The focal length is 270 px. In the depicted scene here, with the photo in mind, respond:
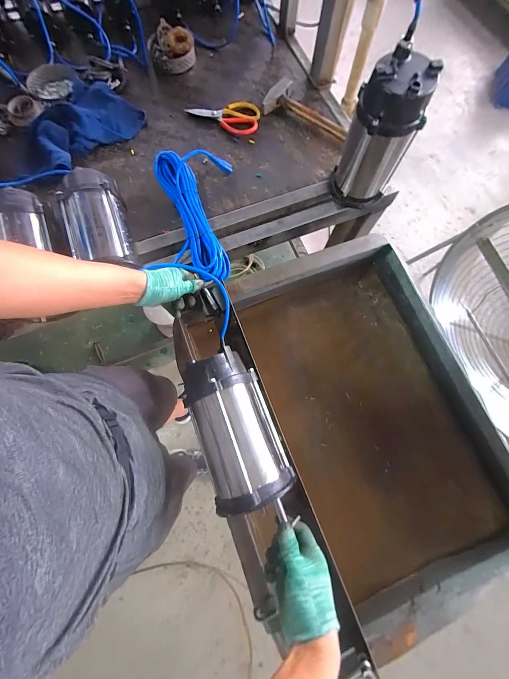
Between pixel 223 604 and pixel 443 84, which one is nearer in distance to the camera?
pixel 223 604

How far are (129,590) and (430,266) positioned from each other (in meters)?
2.111

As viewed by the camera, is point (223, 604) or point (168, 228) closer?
point (168, 228)

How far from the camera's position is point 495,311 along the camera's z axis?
0.840 metres

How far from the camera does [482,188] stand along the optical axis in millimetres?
1581

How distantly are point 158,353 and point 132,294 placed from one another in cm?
92.8

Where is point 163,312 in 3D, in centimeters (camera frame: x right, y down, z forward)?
(-39.6, -11.6, 117.1)

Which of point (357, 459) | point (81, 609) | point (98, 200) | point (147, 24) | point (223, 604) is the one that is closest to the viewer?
point (81, 609)

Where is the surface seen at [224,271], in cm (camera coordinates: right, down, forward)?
(-6.7, -15.6, 61.6)

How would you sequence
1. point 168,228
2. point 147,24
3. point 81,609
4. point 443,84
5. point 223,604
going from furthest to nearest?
point 443,84, point 223,604, point 147,24, point 168,228, point 81,609

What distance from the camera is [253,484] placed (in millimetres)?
416

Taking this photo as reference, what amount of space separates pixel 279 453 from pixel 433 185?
1868mm

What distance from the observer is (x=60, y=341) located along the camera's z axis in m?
1.343

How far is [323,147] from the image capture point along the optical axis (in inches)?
29.04

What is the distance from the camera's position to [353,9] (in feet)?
2.057

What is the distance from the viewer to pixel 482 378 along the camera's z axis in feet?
3.057

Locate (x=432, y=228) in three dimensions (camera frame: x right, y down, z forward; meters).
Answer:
(1.031, -0.641, 1.561)

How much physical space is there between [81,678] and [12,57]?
2065 mm

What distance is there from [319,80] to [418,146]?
4.405ft

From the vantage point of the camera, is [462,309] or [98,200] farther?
[462,309]

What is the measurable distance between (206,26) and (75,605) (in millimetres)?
1419

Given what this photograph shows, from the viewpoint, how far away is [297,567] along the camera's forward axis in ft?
1.249

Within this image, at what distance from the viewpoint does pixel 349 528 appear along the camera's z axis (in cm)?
64.7
